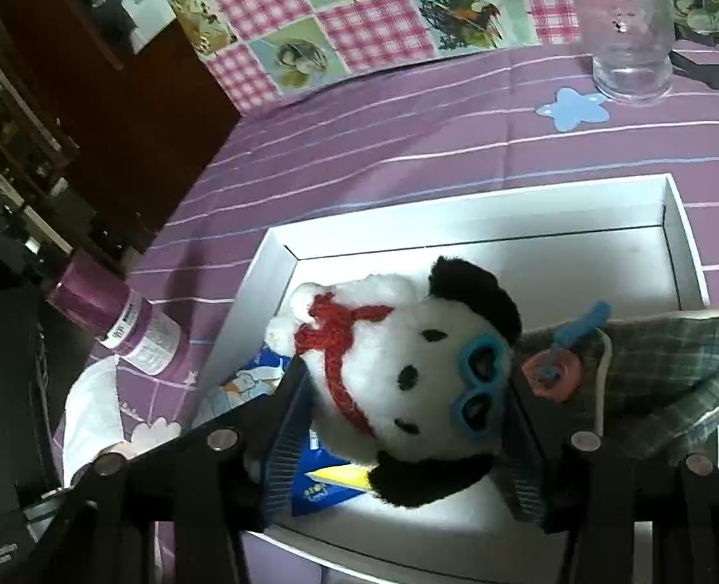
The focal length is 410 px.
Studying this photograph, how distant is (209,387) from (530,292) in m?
0.20

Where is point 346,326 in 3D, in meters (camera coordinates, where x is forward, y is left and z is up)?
(0.109, 0.004, -0.009)

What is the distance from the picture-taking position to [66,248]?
5.263 feet

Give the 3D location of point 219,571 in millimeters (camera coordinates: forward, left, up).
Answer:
(50, 23, -44)

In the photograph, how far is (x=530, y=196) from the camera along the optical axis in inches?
7.83

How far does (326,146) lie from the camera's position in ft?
1.40

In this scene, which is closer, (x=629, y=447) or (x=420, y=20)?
(x=629, y=447)

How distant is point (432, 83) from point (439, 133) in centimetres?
10.8

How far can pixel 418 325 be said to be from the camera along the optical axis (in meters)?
0.10

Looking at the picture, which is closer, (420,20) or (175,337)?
(175,337)

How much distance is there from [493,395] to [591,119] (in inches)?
10.45

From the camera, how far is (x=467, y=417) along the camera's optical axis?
94 millimetres

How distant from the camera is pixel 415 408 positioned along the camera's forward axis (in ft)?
0.31

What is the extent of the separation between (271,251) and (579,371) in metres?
0.23

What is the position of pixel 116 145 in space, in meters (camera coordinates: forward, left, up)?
(0.862, 0.642, 0.360)

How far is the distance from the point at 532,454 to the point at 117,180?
1264mm

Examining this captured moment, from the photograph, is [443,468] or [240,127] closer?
[443,468]

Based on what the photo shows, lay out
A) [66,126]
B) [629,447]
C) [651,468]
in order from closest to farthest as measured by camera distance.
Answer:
[651,468], [629,447], [66,126]

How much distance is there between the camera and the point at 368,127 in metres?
0.41

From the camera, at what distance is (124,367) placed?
1.245 feet

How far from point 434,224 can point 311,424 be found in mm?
161

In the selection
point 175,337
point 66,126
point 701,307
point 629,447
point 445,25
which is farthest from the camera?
point 66,126

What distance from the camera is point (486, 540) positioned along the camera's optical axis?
14.6cm
